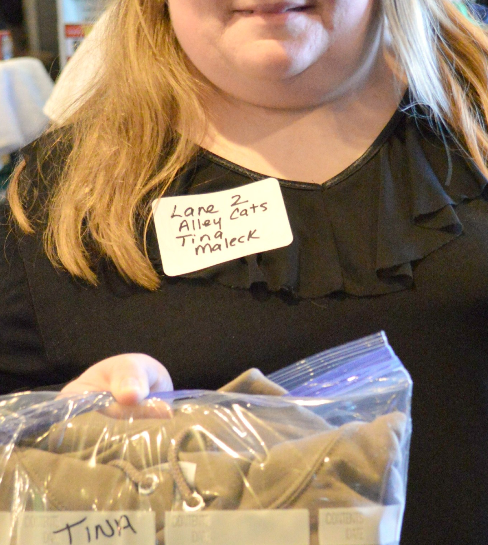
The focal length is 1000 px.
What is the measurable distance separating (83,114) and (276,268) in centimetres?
33

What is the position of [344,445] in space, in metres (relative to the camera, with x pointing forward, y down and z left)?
(0.73, 0.13, -0.07)

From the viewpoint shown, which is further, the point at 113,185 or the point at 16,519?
the point at 113,185

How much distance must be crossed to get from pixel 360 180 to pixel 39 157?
14.6 inches

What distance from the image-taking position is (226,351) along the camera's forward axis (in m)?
0.96

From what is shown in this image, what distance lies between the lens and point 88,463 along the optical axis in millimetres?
756

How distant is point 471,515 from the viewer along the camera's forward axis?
941 millimetres

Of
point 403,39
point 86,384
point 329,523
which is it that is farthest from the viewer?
point 403,39

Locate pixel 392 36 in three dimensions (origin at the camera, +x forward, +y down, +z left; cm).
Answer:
(102, -25, -15)

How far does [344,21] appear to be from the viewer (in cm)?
97

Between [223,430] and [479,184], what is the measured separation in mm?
408

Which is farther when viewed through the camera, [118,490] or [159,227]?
[159,227]

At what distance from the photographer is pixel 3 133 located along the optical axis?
166 inches

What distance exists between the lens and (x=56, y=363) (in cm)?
103

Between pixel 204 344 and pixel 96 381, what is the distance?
0.14m

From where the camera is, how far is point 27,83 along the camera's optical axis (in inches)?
169

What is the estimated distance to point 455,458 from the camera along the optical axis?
37.0 inches

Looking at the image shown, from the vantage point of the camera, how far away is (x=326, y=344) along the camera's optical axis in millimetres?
947

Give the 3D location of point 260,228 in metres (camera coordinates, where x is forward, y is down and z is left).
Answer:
(0.99, -0.04, -0.02)

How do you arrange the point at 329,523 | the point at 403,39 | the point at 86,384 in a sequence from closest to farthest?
1. the point at 329,523
2. the point at 86,384
3. the point at 403,39

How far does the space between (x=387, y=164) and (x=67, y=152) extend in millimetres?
361

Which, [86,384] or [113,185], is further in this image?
[113,185]

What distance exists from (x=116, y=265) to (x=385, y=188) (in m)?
0.28
